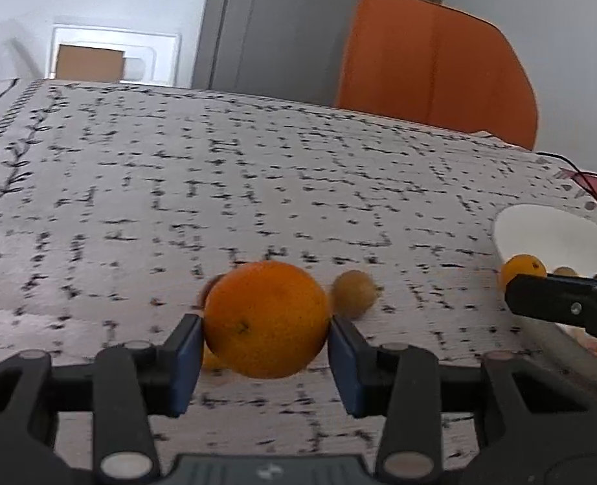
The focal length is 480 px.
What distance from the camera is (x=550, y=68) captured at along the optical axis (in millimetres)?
1170

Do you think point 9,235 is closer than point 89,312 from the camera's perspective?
No

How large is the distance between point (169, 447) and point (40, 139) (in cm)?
27.7

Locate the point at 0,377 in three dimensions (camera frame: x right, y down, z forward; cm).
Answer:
(-5.7, 2.7, 7.8)

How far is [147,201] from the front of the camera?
300 millimetres

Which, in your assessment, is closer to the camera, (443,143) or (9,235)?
(9,235)

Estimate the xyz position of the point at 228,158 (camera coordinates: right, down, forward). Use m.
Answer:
(-0.057, -0.067, 0.383)

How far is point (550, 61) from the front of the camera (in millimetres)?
1170

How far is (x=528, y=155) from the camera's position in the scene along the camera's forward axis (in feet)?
2.008

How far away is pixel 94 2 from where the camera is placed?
140.1 cm

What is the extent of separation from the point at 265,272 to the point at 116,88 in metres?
0.406

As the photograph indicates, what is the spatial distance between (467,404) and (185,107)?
1.395ft

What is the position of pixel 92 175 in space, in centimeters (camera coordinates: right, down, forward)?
(-14.5, -4.6, 31.6)

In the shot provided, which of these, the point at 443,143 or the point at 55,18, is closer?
the point at 443,143

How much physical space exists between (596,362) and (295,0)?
1.638 m

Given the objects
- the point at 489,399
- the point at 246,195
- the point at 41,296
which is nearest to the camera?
the point at 489,399

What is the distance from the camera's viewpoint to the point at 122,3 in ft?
4.698

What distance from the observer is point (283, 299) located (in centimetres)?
14.0

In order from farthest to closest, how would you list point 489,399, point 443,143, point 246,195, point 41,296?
point 443,143 → point 246,195 → point 41,296 → point 489,399

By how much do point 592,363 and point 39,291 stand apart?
0.962ft

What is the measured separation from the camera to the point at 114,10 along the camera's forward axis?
56.57 inches

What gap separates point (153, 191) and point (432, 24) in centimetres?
73.7

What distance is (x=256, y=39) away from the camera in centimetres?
161.8
